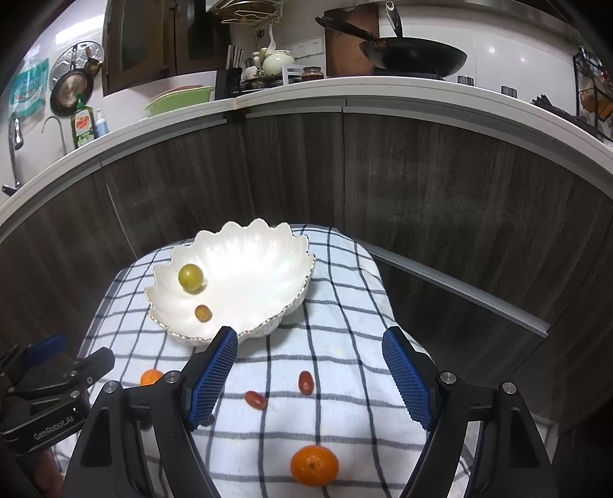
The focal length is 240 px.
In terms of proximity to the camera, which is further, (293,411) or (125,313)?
(125,313)

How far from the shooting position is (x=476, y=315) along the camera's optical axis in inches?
17.19

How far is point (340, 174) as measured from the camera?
0.515 m

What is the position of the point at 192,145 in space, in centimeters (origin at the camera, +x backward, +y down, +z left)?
(-55.7, -33.8, 33.6)

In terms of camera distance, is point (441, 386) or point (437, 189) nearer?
point (441, 386)

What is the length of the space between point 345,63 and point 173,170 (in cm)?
85.2

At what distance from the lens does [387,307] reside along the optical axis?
35.7 cm

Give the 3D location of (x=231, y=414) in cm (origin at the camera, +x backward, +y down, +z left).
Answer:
(-22.9, 18.0, 9.3)

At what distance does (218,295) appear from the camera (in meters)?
0.391

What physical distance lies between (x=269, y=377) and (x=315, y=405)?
70mm

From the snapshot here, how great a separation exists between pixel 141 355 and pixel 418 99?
2.033 feet

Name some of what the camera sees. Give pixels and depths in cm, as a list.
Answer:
- white scalloped bowl [268,268]: 43.5 cm
- green fruit [190,279]: 37.1 cm
- small brown fruit [203,313]: 33.4 cm
- white counter [383,92]: 32.4 cm

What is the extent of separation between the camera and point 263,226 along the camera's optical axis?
45.5cm

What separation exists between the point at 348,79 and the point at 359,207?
0.290 m

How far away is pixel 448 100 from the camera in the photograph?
0.258 metres

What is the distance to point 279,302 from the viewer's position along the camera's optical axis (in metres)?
0.365

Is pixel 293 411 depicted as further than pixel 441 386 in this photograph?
Yes

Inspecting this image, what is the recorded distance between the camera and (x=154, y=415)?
0.169ft
